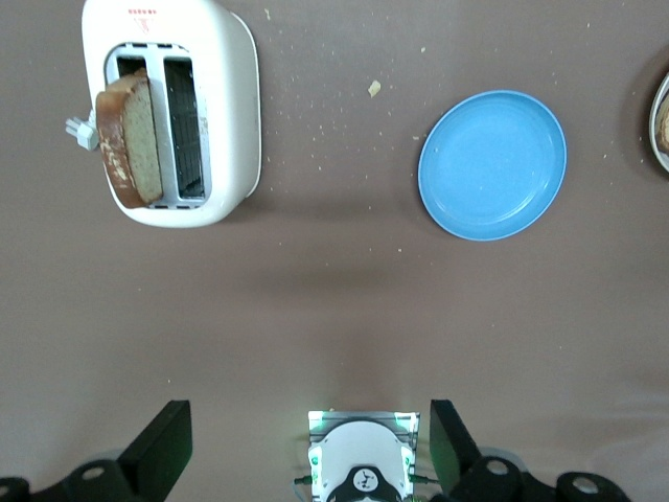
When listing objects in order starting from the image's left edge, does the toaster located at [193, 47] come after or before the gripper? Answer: before
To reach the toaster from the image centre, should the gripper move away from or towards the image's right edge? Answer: away from
